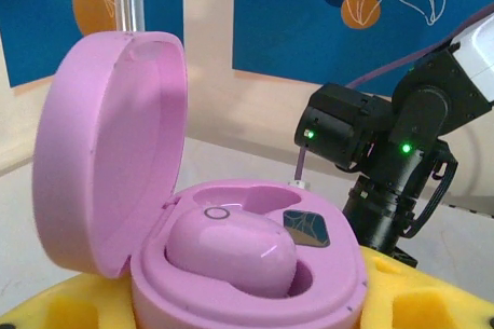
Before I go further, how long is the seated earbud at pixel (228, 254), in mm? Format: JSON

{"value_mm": 20}

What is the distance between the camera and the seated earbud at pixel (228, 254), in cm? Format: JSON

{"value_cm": 6.3}

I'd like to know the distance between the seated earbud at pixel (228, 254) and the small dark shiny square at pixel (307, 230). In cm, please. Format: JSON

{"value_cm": 2.2}

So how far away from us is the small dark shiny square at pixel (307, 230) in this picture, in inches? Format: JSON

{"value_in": 3.1}

